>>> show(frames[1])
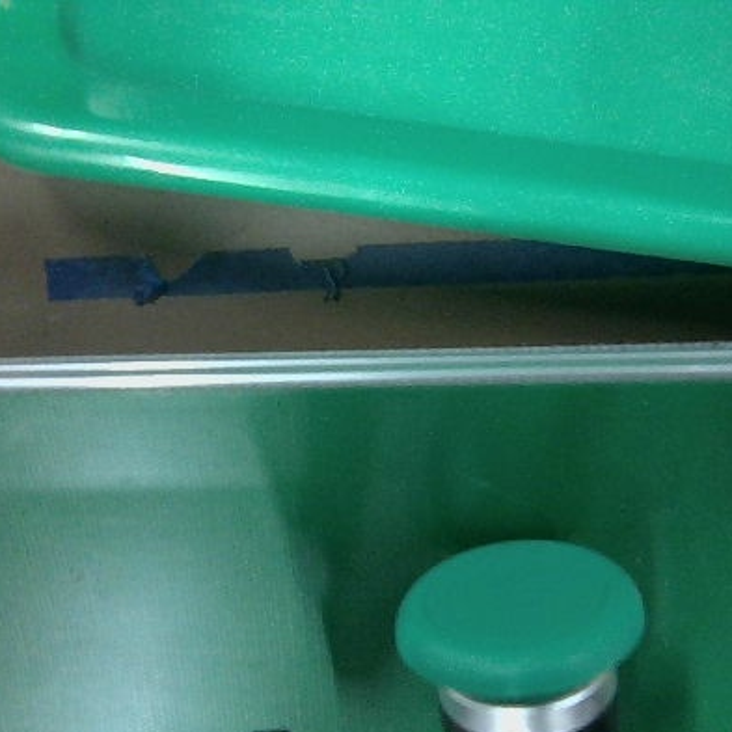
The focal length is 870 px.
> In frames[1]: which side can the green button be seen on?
right
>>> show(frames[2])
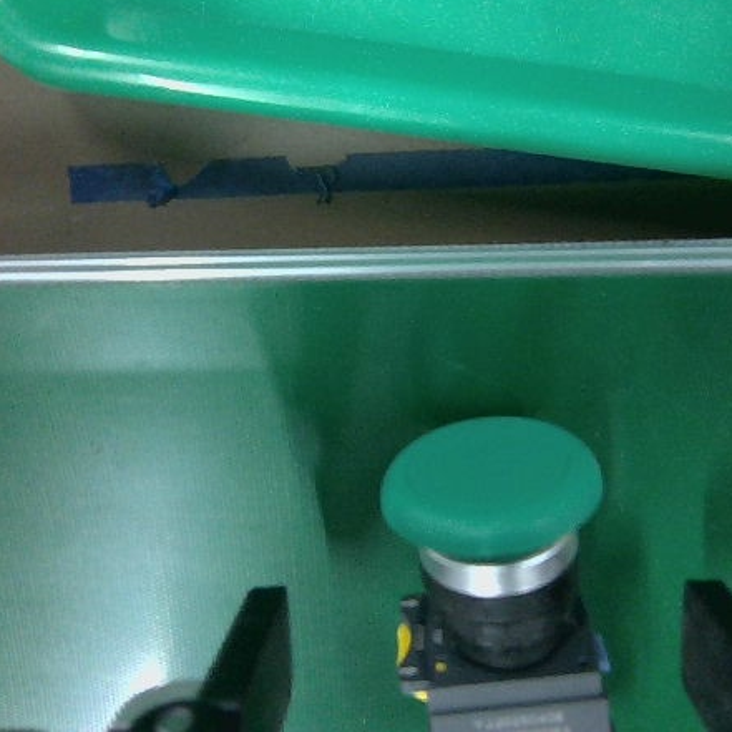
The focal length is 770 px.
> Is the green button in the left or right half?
right
